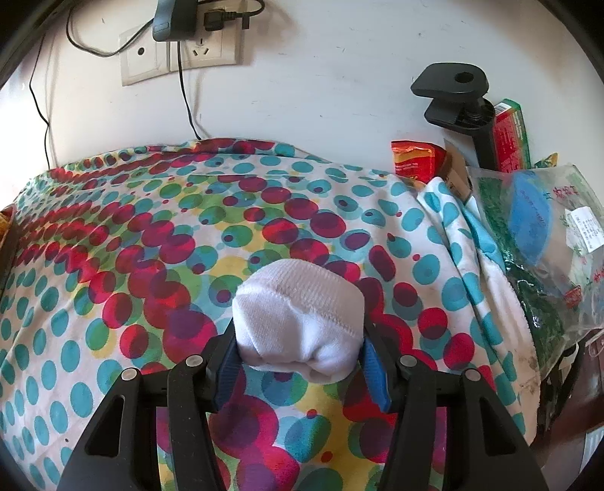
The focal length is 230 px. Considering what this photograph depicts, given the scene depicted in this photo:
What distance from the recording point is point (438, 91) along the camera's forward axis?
0.451ft

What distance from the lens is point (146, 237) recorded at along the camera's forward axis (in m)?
0.164

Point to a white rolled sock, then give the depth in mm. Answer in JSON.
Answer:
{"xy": [298, 321], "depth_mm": 85}

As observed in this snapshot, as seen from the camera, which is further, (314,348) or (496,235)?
(496,235)

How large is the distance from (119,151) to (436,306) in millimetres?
426

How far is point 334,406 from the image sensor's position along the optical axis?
9.9 centimetres

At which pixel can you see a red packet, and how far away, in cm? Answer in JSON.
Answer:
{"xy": [415, 159], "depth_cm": 24.0}

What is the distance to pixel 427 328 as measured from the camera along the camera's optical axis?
132mm

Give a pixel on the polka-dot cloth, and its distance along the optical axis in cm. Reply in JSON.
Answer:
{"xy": [151, 246], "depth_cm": 15.8}

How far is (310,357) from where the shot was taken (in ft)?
0.282

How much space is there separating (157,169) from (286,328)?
0.264 meters

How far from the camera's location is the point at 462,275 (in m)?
0.138

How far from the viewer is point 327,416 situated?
95mm

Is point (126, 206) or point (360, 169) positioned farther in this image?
point (360, 169)

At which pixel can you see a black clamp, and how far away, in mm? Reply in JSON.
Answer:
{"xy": [453, 94], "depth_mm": 126}

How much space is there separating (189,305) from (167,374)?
68 millimetres

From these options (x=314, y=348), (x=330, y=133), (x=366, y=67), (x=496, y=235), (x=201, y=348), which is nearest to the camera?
(x=314, y=348)

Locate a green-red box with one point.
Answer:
[510, 128]

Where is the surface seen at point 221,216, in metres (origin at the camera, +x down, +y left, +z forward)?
(-0.033, 0.067, 0.185)

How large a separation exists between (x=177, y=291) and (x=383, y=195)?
0.208 meters

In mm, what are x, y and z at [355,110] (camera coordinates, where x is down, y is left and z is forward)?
(-164, -61, 219)

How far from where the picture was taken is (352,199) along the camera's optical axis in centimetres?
21.4
